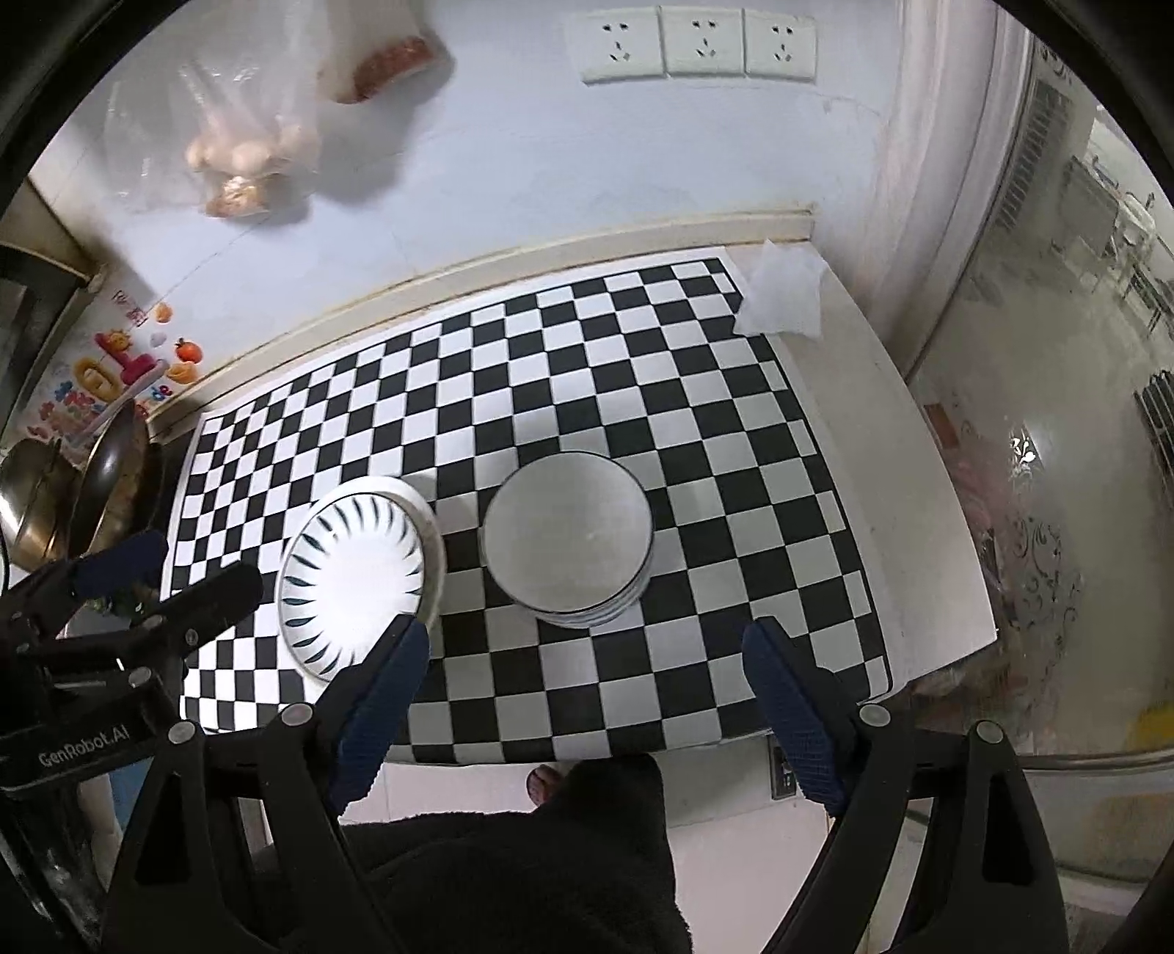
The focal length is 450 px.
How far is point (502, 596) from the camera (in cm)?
35.6
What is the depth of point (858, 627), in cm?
29.5
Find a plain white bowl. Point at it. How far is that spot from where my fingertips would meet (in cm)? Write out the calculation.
Where the fingertips would meet: pixel (586, 619), depth ≈ 12.9 cm
Plain white bowl: pixel (569, 521), depth ≈ 28.7 cm
Ahead = object depth − fingertip depth = 28.7 − 12.9 = 15.8 cm
Right of the fingertips ≈ -1.0 cm
Down from the fingertips ≈ -2.0 cm
Total distance = √(ahead² + right² + down²) = √(15.8² + (-1.0)² + (-2.0)²) = 16.0 cm
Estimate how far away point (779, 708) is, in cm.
8.8
